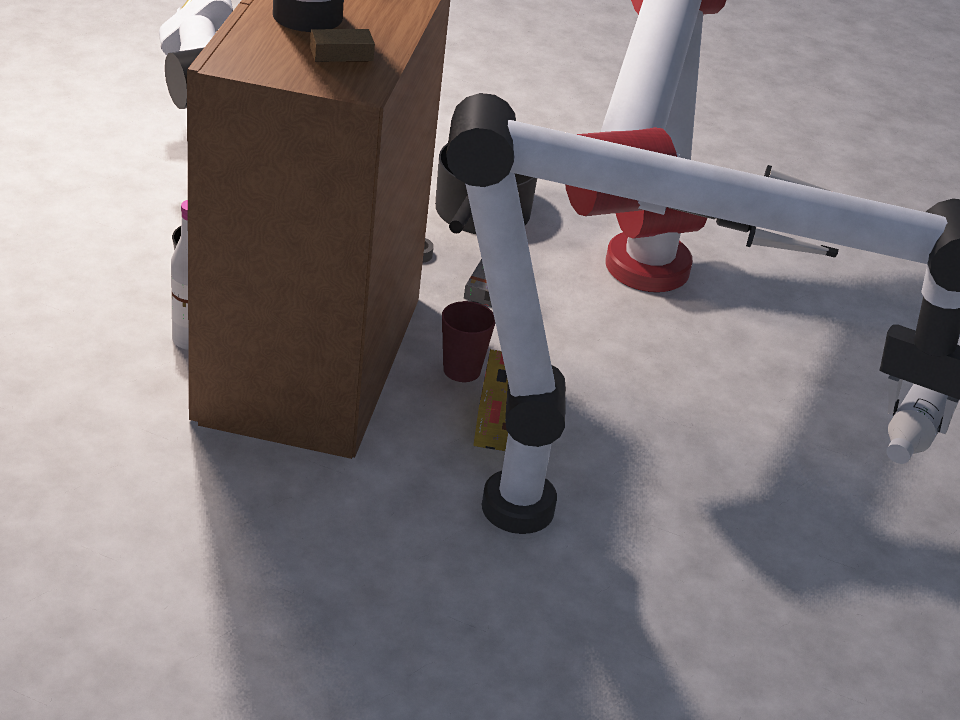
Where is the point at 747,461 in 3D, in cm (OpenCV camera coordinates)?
(38.0, 14.4, 220.3)

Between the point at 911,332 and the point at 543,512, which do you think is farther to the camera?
the point at 543,512

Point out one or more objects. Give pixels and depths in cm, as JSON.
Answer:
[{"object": "cup", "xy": [465, 339], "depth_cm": 221.2}]

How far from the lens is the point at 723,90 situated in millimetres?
3107

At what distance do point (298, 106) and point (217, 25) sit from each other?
821 mm

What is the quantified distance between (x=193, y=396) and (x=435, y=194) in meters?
0.729

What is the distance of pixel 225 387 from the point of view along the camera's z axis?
2.082 meters

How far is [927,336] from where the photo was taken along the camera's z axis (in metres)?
1.825

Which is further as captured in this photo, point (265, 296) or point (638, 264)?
point (638, 264)

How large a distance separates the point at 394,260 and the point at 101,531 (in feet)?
1.724

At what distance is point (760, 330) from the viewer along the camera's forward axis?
8.076ft

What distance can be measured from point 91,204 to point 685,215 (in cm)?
96.5

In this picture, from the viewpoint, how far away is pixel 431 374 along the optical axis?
228.0cm

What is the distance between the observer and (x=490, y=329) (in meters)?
2.219

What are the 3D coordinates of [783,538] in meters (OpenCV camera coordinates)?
(0.408, 0.240, 2.084)

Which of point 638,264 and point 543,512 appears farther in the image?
point 638,264

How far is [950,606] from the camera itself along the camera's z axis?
79.40 inches

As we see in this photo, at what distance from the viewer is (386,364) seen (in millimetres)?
2228
